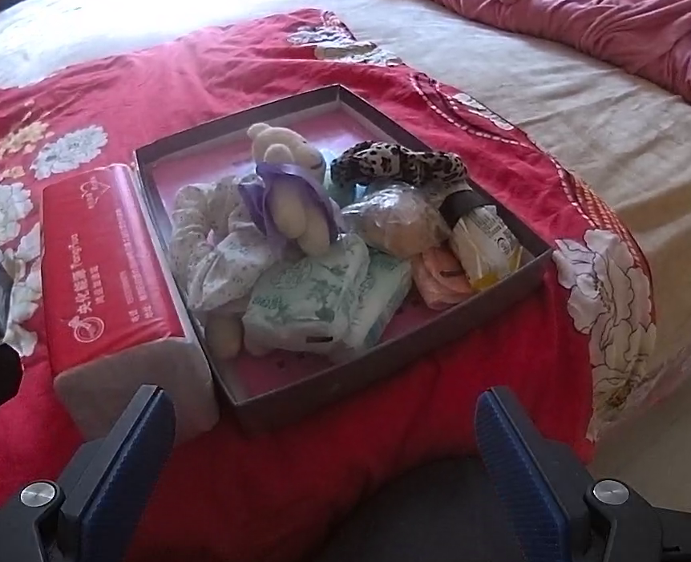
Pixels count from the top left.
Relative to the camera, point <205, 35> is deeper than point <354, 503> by forty-four centimetres.
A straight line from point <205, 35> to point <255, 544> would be seventy-three centimetres long.
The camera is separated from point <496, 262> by thirty-one centimetres.
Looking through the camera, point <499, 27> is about seventy-one centimetres away.
